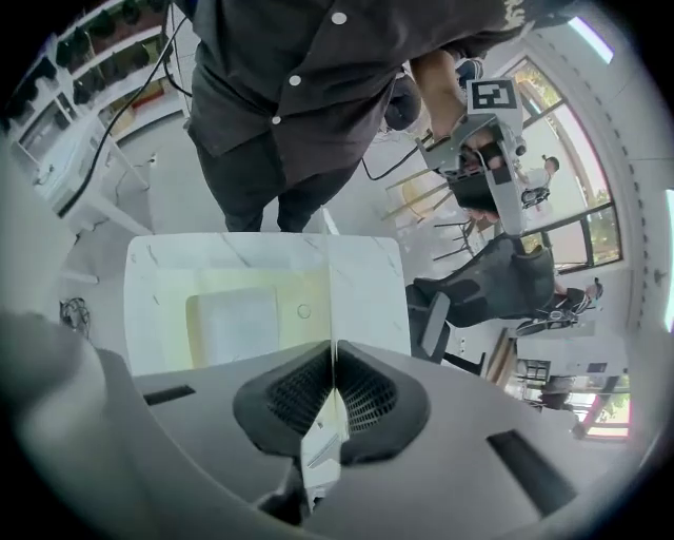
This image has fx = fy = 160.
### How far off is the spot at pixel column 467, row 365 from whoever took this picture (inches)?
25.5 inches

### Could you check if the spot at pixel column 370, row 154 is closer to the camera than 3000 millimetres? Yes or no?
yes

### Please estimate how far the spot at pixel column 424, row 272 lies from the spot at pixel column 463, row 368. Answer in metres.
1.306 metres

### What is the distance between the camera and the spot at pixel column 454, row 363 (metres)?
0.722 metres

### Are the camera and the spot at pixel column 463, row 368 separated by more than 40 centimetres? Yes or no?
yes

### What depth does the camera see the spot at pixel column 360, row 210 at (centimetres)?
154.8 centimetres

